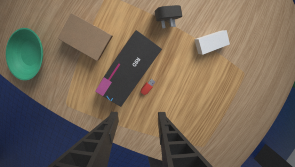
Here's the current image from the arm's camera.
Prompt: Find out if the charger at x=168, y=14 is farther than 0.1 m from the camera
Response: Yes.

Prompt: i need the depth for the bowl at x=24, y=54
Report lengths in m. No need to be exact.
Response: The bowl at x=24, y=54 sits about 0.24 m away.

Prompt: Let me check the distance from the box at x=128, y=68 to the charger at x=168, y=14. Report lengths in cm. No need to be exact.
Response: Around 12 cm, point to point.

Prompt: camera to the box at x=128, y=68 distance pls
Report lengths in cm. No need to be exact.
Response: 25 cm or so.

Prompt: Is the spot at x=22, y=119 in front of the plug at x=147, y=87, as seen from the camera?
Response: No.

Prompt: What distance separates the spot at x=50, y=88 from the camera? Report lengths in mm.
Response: Its depth is about 279 mm.

